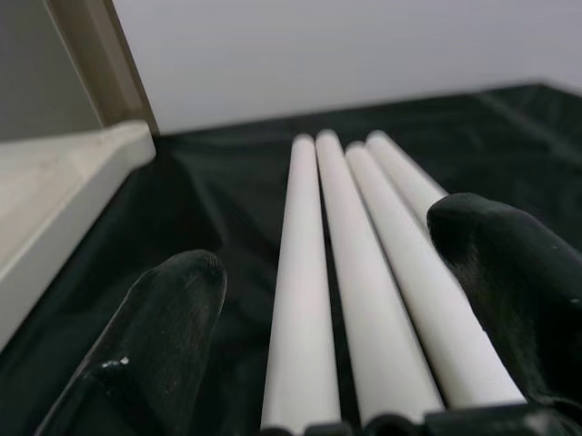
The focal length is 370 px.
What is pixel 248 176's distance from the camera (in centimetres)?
39.2

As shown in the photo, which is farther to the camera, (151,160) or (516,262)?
(151,160)

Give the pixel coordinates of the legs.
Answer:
[365,237]

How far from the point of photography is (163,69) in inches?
18.95

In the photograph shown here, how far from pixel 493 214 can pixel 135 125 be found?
50.1 cm

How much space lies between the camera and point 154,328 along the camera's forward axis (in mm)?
64

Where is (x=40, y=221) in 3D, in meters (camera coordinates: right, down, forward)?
(-0.212, 0.006, 0.310)

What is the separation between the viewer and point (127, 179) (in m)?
0.425

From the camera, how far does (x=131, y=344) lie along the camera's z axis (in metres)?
0.060

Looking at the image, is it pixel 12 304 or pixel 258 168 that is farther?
pixel 258 168

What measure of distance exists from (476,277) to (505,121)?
0.451m

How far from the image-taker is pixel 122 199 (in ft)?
1.263

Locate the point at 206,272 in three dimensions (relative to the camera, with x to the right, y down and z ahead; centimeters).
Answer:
(-2.0, 1.4, 8.7)

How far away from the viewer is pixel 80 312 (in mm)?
251

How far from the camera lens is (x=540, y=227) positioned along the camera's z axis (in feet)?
0.235

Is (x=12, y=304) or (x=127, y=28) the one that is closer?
(x=12, y=304)

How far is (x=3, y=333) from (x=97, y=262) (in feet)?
0.261

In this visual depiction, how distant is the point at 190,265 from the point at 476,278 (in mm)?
62
